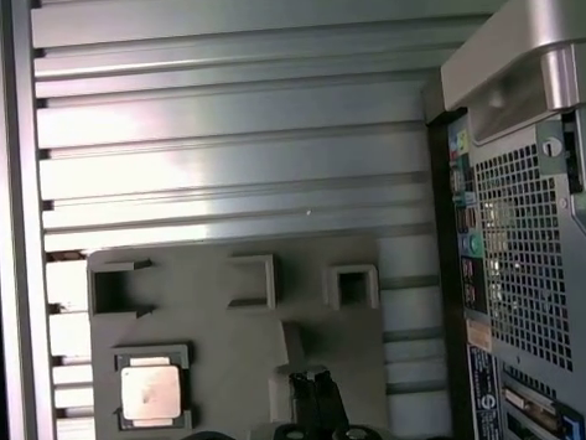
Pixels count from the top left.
Q: Estimate, in the real 3D scene, the distance from the grey fixture plate at column 237, row 347 to the cpu at column 150, row 392. Answer in inches.
A: 2.7 in
Q: Given 33 in, is the cpu at column 150, row 392 nearer the camera than that? Return a boolean.
A: true
Q: Could you figure out which of the grey fixture plate at column 237, row 347 and the spot at column 504, row 175 is farther away?
A: the grey fixture plate at column 237, row 347
